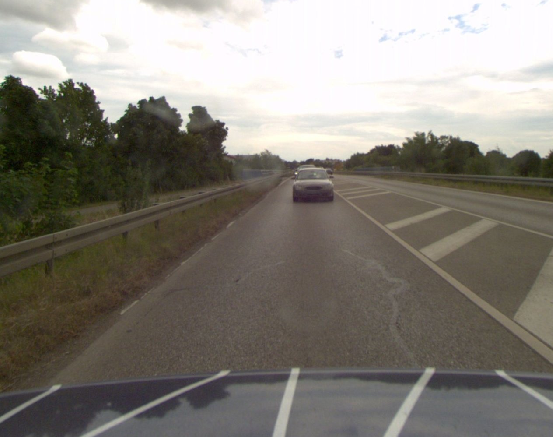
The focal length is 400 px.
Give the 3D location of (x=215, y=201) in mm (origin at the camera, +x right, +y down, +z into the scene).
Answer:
(-1999, -606, 13370)

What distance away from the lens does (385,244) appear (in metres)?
8.16

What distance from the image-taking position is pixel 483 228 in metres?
9.35

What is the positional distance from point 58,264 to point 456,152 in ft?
140

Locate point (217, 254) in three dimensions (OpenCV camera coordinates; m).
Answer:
(-1.12, 0.66, 7.86)

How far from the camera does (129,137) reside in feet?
95.1

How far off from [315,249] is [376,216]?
4943 mm

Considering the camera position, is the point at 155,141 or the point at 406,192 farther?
the point at 155,141

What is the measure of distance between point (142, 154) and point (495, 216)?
2427cm

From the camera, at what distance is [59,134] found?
881 inches

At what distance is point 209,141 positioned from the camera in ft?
123

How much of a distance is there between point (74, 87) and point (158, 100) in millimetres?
6087

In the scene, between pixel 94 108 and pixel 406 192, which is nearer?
pixel 406 192

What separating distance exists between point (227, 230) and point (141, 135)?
20.8 meters

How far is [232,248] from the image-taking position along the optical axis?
8.25 meters

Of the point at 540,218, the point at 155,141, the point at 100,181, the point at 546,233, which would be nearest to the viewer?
the point at 546,233

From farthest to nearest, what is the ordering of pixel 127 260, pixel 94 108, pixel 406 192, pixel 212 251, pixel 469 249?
1. pixel 94 108
2. pixel 406 192
3. pixel 212 251
4. pixel 469 249
5. pixel 127 260

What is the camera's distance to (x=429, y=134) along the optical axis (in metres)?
41.4

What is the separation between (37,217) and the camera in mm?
8094

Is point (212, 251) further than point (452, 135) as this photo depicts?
No

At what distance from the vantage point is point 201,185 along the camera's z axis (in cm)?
3375

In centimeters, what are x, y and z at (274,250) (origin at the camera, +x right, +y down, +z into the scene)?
(-1, 60, 794)

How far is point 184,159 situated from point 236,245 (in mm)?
26696
